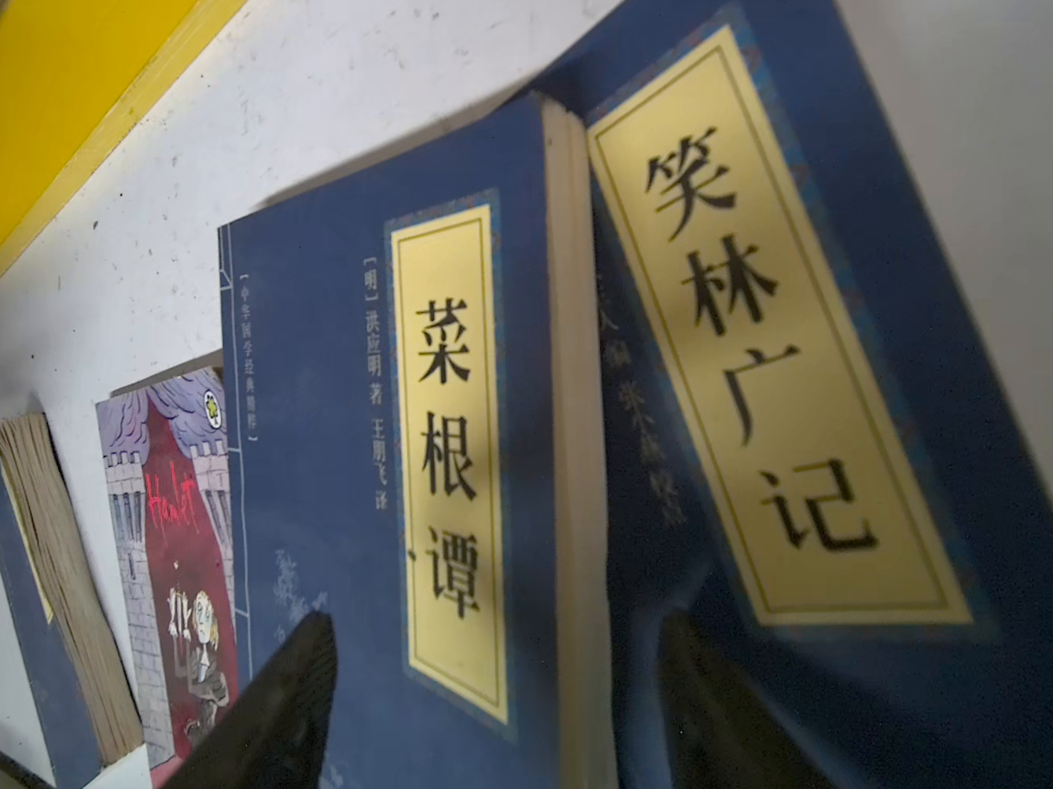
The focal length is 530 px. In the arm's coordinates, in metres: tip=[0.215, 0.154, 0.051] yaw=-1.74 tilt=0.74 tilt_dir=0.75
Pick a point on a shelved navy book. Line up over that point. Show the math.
Shelved navy book: at (832, 511)
Where the gripper would land: (511, 619)
Error right in the picture ≈ 0.049 m
Error up in the picture ≈ 0.026 m
Picture right, in the arm's axes = (cos(yaw), sin(yaw)) = (cos(-1.74), sin(-1.74)) = (-0.168, -0.986)
Picture up, in the arm's axes = (-sin(yaw), cos(yaw)) = (0.986, -0.168)
Move = error right × picture right + error up × picture up = 0.049 × (-0.168, -0.986) + 0.026 × (0.986, -0.168) = (0.017, -0.053) m
Goal = tip + move = (0.215, 0.154) + (0.017, -0.053) = (0.232, 0.101) m
Length of the move = √(0.017² + (-0.053)²) = 0.056 m
Lined up already (within 0.02 m)? 0.056 ≥ 0.02, so no
